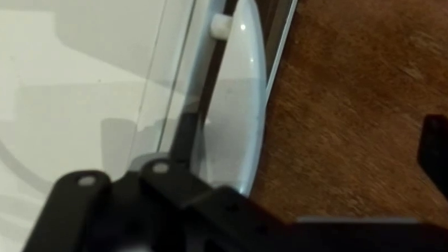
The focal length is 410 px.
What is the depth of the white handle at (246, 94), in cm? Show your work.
True size ~ 2.1 cm
Edges: (213, 91), (266, 97)
Size in pixels = sqrt((266 - 213)**2 + (97 - 91)**2) = 53 px
Depth = focal length * true size / size in pixels = 410 * 2.1 / 53 = 16.2 cm
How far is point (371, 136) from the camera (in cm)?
33.8
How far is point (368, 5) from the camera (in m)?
0.325
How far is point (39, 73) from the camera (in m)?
0.180
